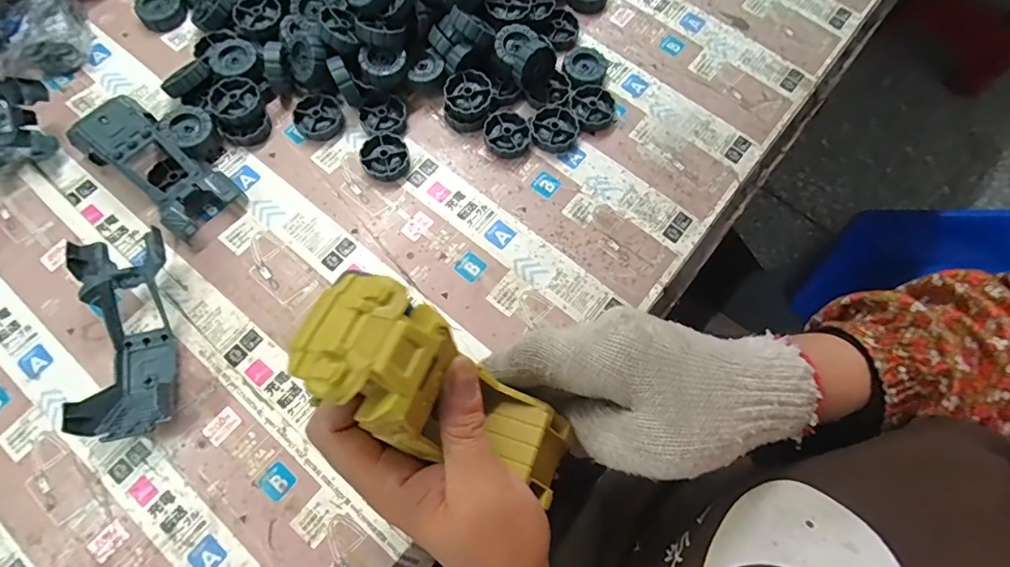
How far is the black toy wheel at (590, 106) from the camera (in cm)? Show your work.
Endpoints: (568, 107), (616, 107)
Actual span ≈ 4.1 cm
Span in the image = 616 - 568 = 48 px
Focal length ≈ 490 px
Distance = focal length · actual span / span in the image = 490 · 4.1 / 48 = 41.9 cm
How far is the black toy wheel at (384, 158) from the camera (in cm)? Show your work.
Endpoints: (359, 158), (410, 158)
Actual span ≈ 4.2 cm
Span in the image = 410 - 359 = 51 px
Distance = focal length · actual span / span in the image = 490 · 4.2 / 51 = 40.4 cm
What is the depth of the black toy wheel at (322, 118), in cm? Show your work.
Endpoints: (292, 118), (345, 118)
Actual span ≈ 4.4 cm
Span in the image = 345 - 292 = 53 px
Distance = focal length · actual span / span in the image = 490 · 4.4 / 53 = 40.7 cm
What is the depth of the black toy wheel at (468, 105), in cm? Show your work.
Endpoints: (468, 69), (468, 132)
Actual span ≈ 5.3 cm
Span in the image = 132 - 69 = 63 px
Distance = focal length · actual span / span in the image = 490 · 5.3 / 63 = 41.2 cm
